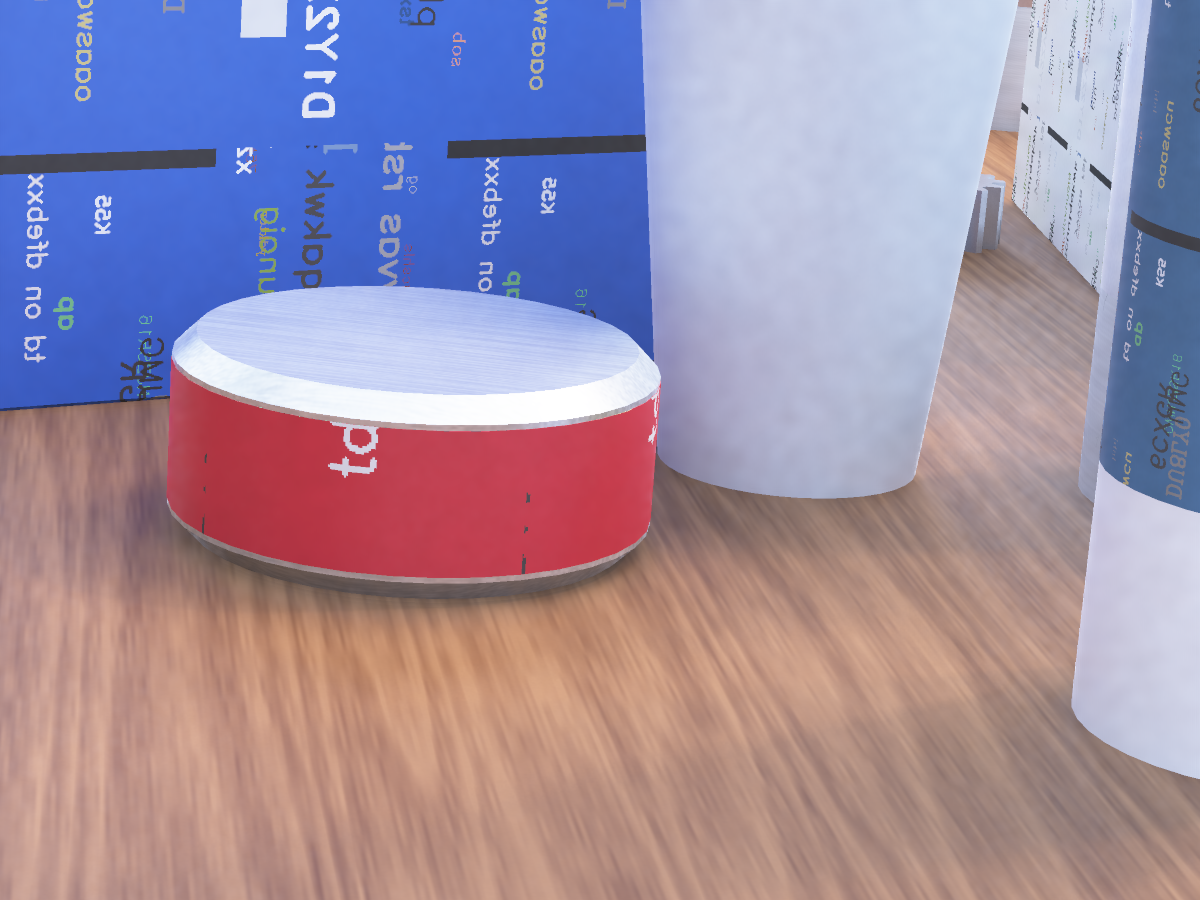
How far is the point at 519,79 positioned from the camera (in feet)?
2.142

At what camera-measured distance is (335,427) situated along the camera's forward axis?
0.513 metres

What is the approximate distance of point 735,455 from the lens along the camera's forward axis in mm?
596

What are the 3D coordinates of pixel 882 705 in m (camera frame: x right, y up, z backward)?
(0.044, -0.039, -0.489)

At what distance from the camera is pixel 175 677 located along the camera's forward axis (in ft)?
1.574

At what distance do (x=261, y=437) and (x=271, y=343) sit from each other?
0.085 ft

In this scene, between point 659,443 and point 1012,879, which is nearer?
point 1012,879

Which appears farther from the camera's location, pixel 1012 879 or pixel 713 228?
pixel 713 228

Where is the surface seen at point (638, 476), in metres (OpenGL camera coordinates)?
(0.007, -0.005, -0.541)

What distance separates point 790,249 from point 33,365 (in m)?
0.151

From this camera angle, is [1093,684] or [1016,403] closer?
[1093,684]

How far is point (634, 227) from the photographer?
67.7 centimetres

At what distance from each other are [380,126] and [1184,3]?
0.227 metres

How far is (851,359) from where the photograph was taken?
1.926ft

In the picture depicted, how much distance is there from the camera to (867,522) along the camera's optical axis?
1.915 feet

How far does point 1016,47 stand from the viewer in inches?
39.71

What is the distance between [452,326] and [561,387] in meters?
0.042
